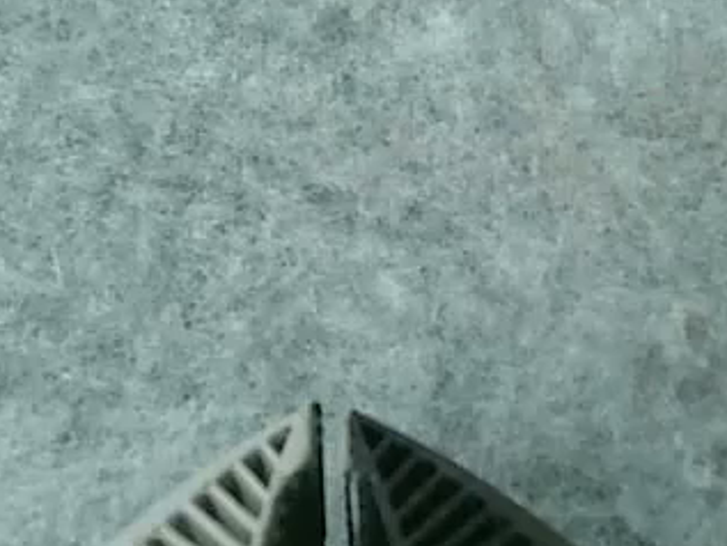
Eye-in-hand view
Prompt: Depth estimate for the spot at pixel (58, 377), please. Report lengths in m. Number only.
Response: 0.18

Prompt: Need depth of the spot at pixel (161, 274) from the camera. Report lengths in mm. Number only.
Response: 182

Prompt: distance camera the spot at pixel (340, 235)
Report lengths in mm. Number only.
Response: 181

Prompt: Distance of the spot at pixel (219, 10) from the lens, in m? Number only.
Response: 0.20

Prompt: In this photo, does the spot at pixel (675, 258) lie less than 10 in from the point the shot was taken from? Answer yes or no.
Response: Yes

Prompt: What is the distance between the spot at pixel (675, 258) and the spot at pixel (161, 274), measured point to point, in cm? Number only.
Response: 9

